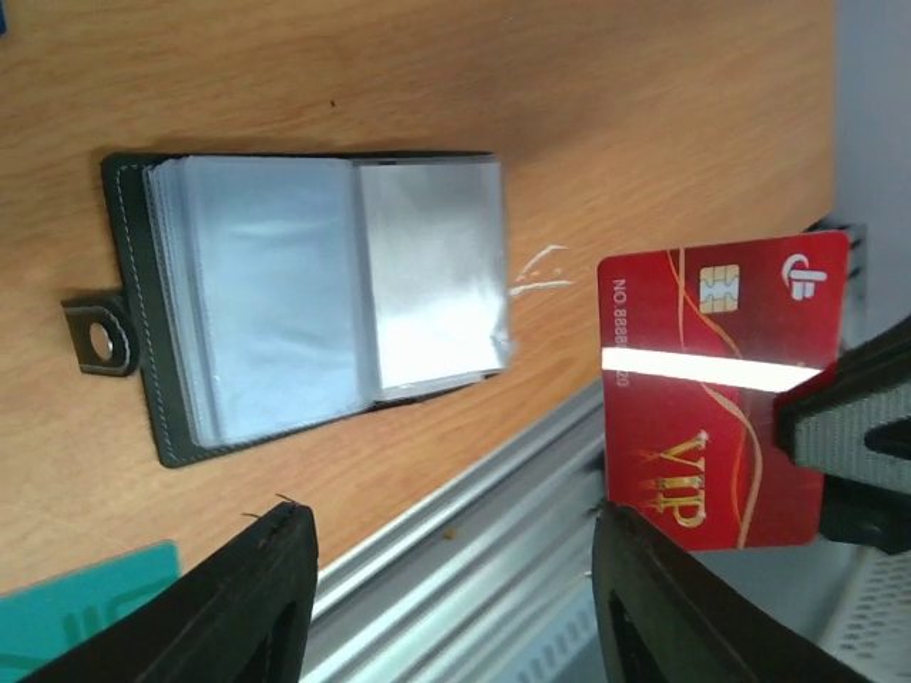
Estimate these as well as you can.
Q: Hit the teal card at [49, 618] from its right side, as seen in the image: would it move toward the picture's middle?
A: no
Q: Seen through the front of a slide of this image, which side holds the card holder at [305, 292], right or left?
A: left
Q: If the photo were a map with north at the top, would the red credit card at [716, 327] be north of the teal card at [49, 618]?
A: yes
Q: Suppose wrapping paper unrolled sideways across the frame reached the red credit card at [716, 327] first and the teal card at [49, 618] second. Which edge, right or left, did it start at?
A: right
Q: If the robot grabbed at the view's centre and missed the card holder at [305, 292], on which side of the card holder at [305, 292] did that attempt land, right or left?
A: right
